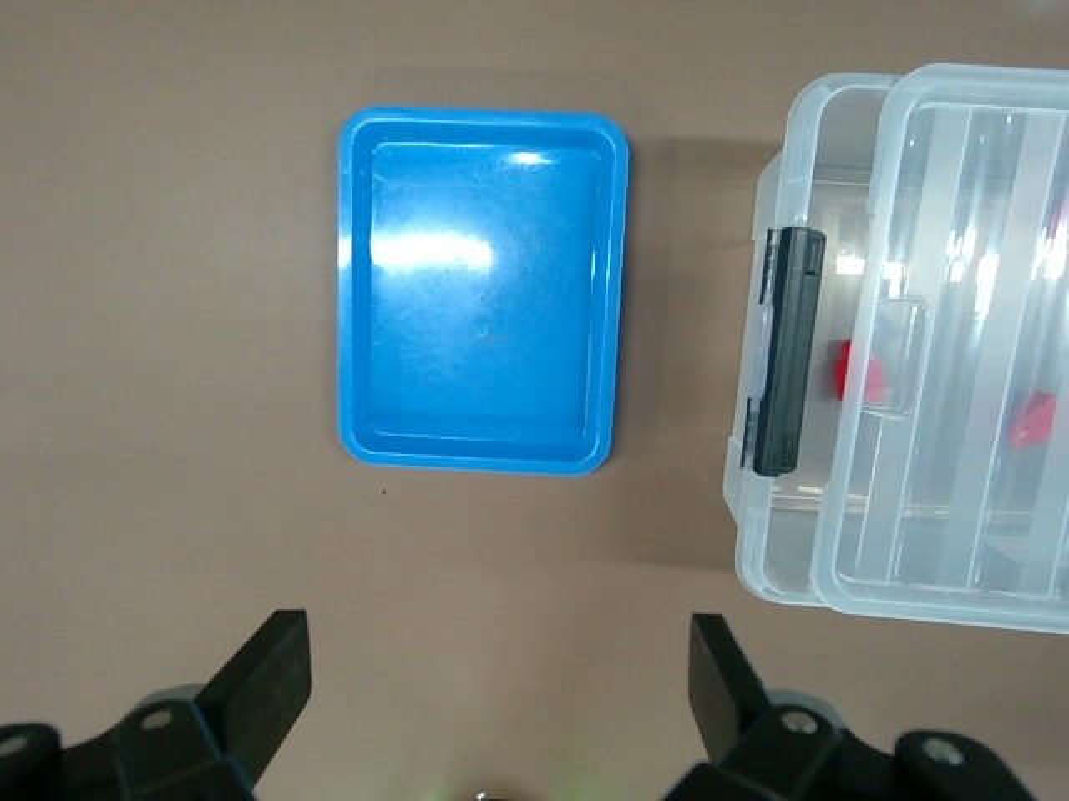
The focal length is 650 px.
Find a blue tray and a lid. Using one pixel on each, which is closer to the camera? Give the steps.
Blue tray: pixel (480, 217), depth ≈ 61.9 cm
Lid: pixel (944, 554), depth ≈ 50.1 cm
Compare the depths: 50.1 < 61.9
Closer: lid
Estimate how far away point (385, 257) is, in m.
0.628
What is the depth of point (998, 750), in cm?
69.4
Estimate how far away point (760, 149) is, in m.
0.603
